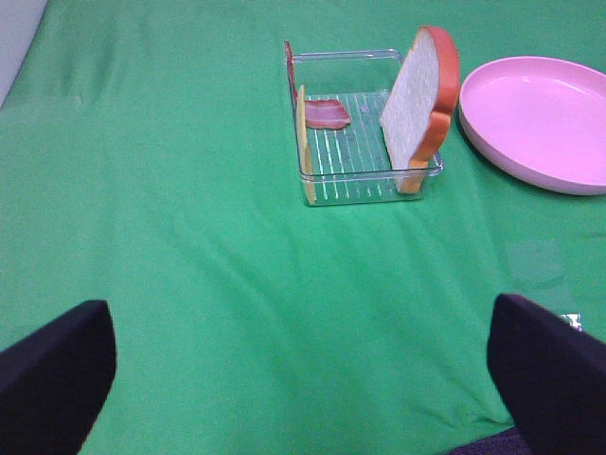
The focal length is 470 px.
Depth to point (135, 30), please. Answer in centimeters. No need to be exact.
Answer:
65 cm.
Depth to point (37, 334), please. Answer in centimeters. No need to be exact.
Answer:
10 cm.
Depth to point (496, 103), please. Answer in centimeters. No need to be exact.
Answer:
55 cm.
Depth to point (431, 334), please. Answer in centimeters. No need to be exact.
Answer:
38 cm.
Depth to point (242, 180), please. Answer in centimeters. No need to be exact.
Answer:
48 cm.
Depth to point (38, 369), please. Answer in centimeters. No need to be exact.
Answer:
9 cm.
